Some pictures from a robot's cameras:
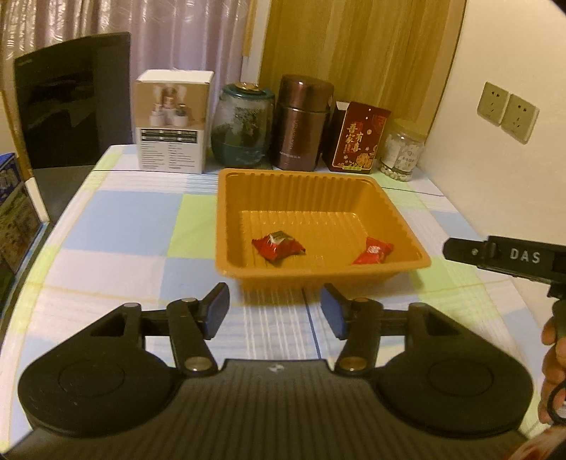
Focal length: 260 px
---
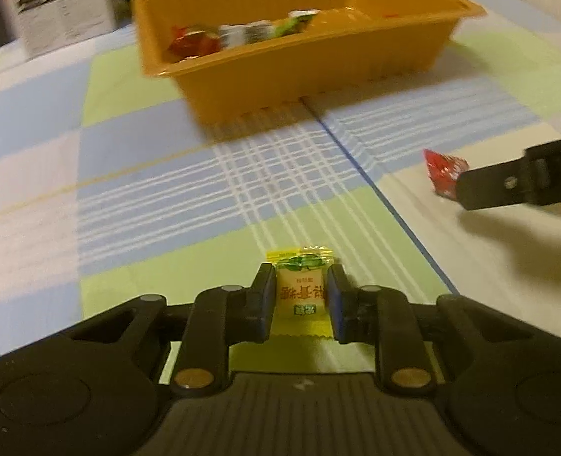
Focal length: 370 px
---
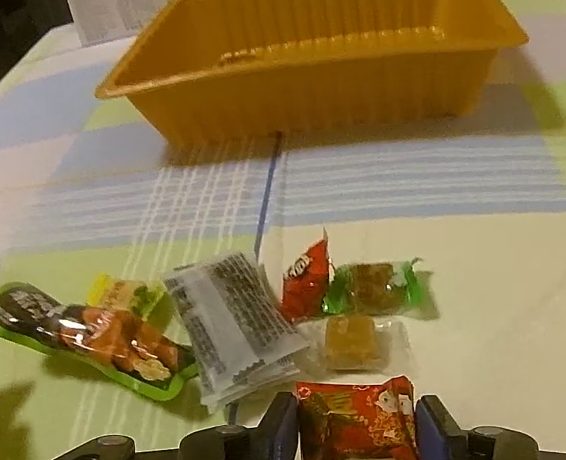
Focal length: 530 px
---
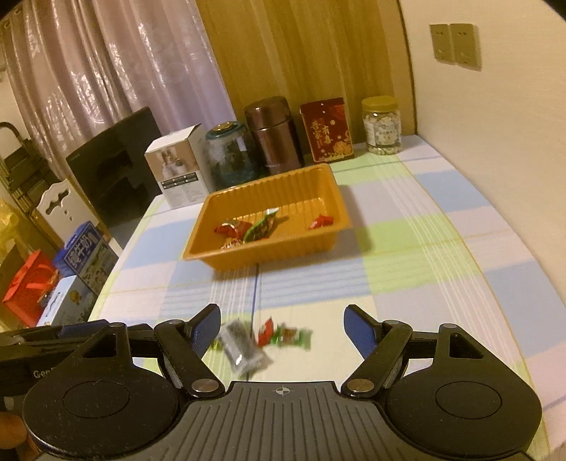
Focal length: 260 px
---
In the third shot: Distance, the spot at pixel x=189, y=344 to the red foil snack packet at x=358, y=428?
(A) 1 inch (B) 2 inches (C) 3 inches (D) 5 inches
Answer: D
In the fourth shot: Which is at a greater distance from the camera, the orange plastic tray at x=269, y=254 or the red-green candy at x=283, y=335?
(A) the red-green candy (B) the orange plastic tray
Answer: B
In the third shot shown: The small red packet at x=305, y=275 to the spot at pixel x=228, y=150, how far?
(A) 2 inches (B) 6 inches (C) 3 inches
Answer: B
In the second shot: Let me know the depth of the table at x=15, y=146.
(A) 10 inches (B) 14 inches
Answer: A
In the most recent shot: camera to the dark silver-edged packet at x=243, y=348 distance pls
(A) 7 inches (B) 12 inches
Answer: B
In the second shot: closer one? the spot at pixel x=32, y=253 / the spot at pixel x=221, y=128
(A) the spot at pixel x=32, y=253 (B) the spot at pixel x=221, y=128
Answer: A
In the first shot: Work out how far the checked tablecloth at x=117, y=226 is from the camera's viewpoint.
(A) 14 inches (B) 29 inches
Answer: A
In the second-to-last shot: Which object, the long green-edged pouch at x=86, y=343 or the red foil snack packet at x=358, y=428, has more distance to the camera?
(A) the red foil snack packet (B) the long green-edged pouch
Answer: B
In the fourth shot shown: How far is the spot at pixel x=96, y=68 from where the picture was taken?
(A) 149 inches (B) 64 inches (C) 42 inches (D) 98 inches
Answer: C
